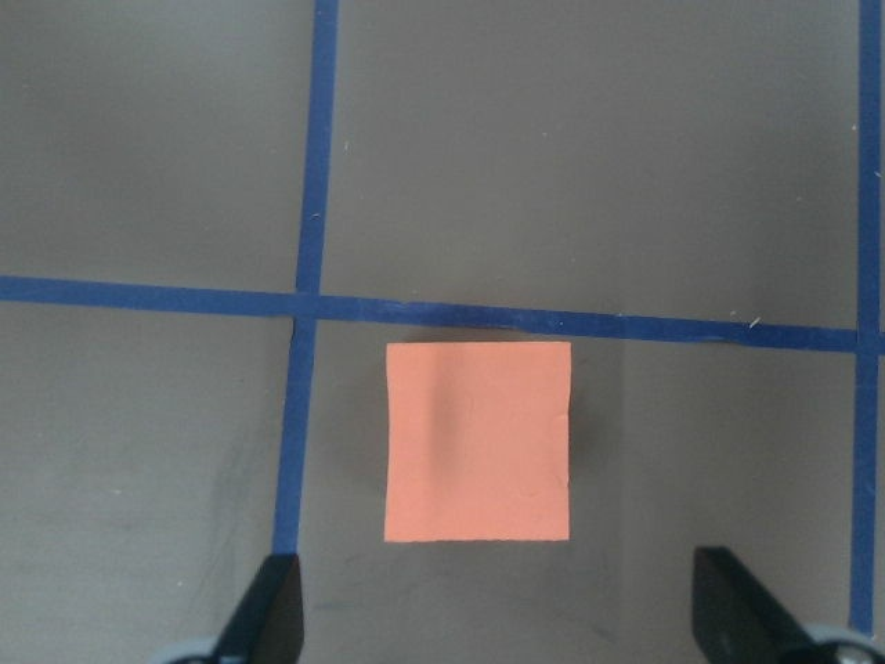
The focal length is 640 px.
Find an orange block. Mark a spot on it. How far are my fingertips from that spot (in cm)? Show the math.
Where the fingertips would meet: at (493, 565), depth ~ 16.0 cm
Orange block: at (477, 464), depth ~ 20.1 cm
Ahead = object depth - fingertip depth = 20.1 - 16.0 = 4.1 cm
Right of the fingertips ~ -0.2 cm
Down from the fingertips ~ -1.7 cm
Distance = sqrt(ahead**2 + right**2 + down**2) = sqrt(4.1**2 + (-0.2)**2 + (-1.7)**2) = 4.4 cm
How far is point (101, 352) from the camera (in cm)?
25.5
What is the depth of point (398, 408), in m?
0.201
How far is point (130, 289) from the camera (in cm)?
25.6
